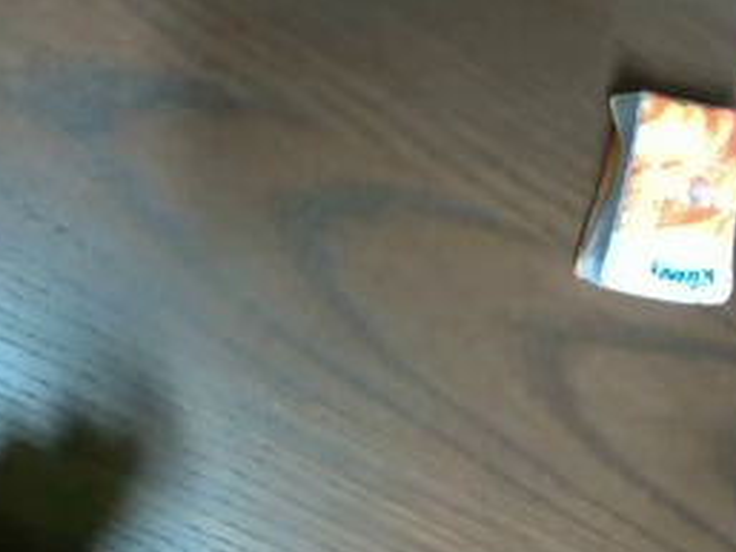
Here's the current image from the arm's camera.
Please verify whether the lens is less than 20 cm from point 685,530.
A) No
B) Yes
A)
How far does point 90,4 lie from the point of view of this shot?
A) 95 cm
B) 55 cm
C) 32 cm
D) 19 cm
C)
Tell me the distance between the camera and point 728,44.
A) 18 cm
B) 38 cm
B)
How far does point 559,344 lie from the point of view of this shot?
A) 23 cm
B) 38 cm
C) 62 cm
D) 102 cm
B)
From the viewpoint of this shot, is point 622,513 under 90 cm away?
A) Yes
B) No
A)
I want to know how far point 685,530 is from point 98,293.
A) 219 cm
B) 26 cm
C) 52 cm
D) 107 cm
B)
